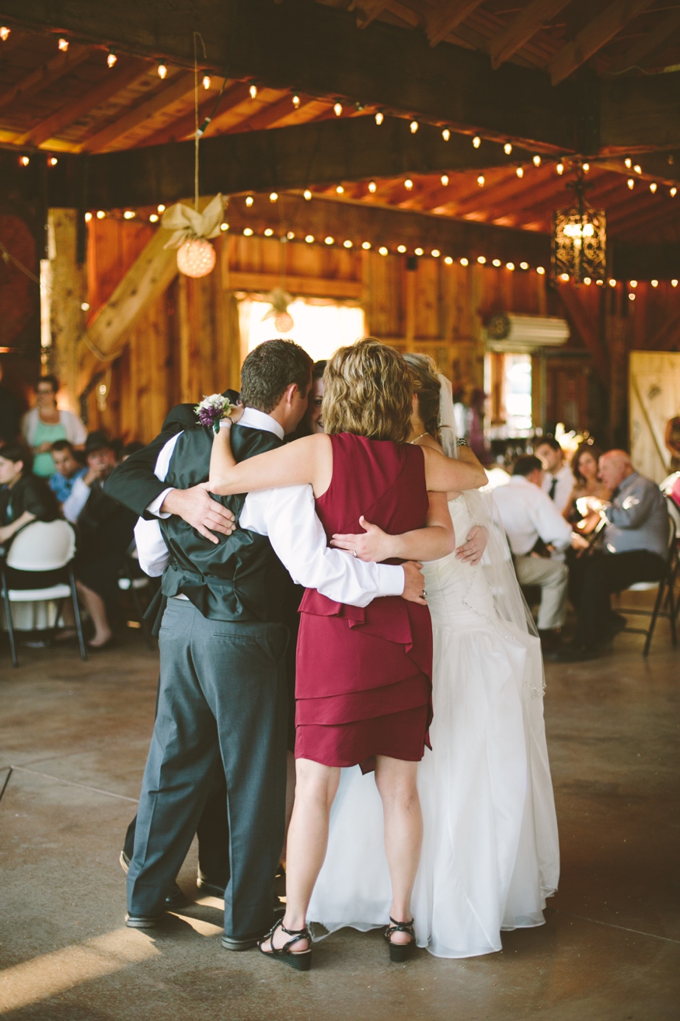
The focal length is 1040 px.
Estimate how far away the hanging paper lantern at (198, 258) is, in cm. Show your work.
Edges: (196, 238), (196, 278)
Actual size: about 25.6 cm
Size in the image = 278 - 238 = 40 px
Depth = focal length * actual size / size in the image = 1040 * 25.6 / 40 = 665.6 cm
